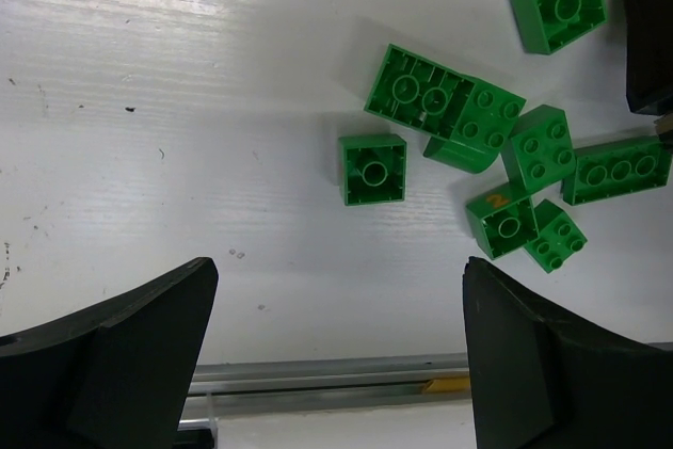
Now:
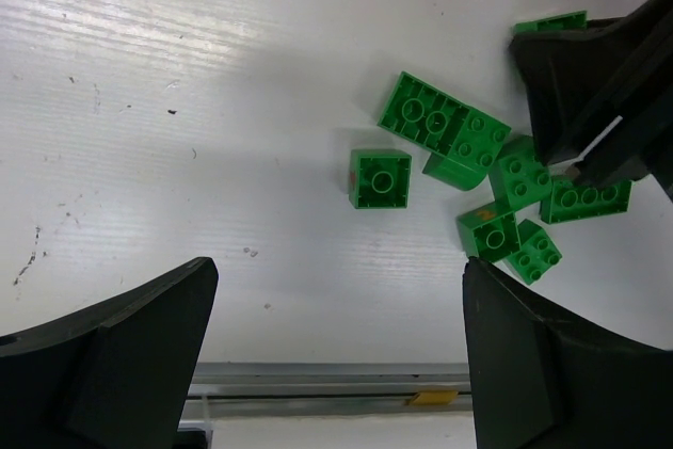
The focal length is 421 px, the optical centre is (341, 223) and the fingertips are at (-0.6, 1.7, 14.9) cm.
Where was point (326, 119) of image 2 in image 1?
[307, 104]
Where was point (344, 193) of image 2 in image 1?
[334, 185]
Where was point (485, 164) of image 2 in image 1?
[495, 145]
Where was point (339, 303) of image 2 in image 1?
[339, 299]
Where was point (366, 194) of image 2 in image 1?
[357, 188]
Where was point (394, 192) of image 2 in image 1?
[388, 184]
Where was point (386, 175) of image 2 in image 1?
[378, 166]
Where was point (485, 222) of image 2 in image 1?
[497, 210]
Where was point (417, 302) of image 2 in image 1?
[425, 293]
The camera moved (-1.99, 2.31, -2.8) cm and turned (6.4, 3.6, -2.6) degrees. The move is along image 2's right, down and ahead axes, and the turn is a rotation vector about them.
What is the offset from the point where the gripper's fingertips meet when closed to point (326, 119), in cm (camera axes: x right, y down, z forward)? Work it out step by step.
Match in image 1: (307, 104)
Lens distortion: small
Corrected for the turn = (307, 104) rotated by (-6.4, -3.6, 2.6) degrees = (286, 151)
Parallax in x = 286 - 326 = -40 px
Pixels from centre = 286 - 341 = -55 px
Depth = (focal length · move right - pixels from centre · move ahead) / parallax = (421 · (-1.99) - (-55) · (-2.8)) / (-40) = (-837.79 - 154) / (-40) = -991.79 / (-40) = 24.8 cm
Right of the camera = (x - centre x) · depth / focal length = (326 - 341) · 24.8 / 421 = -0.9 cm
Down from the camera = (y - centre y) · depth / focal length = (119 - 223) · 24.8 / 421 = -6.1 cm
From the fingertips = (right, down, depth) - fingertips = (-0.9, -6.1, 24.8) - (-0.6, 1.7, 14.9) = (-0.3, -7.8, 9.9) cm
Would the fingertips close on that exact spot? no
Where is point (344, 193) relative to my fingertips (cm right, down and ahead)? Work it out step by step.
Match in image 1: (334, 185)
Lens distortion: small
Corrected for the turn = (334, 185) rotated by (-6.4, -3.6, 2.6) degrees = (308, 231)
Parallax in y = 231 - 193 = 38 px
Pixels from centre = 231 - 223 = 8 px
Depth = (focal length · move down - pixels from centre · move ahead) / parallax = (421 · 2.31 - 8 · (-2.8)) / 38 = (972.51 - (-22.4)) / 38 = 994.91 / 38 = 26.2 cm
Right of the camera = (x - centre x) · depth / focal length = (344 - 341) · 26.2 / 421 = 0.2 cm
Down from the camera = (y - centre y) · depth / focal length = (193 - 223) · 26.2 / 421 = -1.9 cm
From the fingertips = (right, down, depth) - fingertips = (0.2, -1.9, 26.2) - (-0.6, 1.7, 14.9) = (0.8, -3.6, 11.3) cm
Would the fingertips close on that exact spot? no
